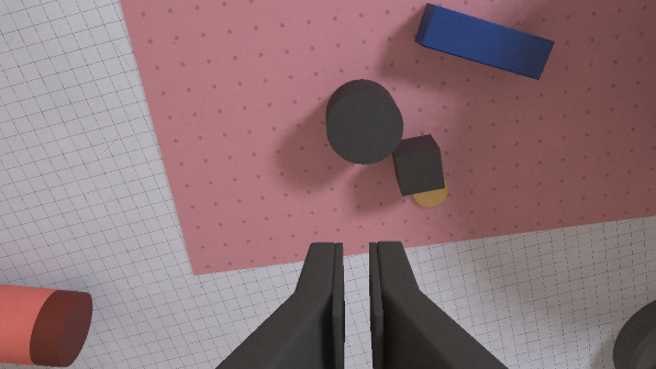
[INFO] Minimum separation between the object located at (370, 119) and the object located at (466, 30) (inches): 1 inch
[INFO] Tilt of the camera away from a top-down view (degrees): 24°
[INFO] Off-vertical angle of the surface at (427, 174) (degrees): 90°
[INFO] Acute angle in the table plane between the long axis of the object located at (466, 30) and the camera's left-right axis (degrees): 15°
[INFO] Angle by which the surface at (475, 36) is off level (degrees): 0°
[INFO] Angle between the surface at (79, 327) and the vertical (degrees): 0°
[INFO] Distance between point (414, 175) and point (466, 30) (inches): 3 inches
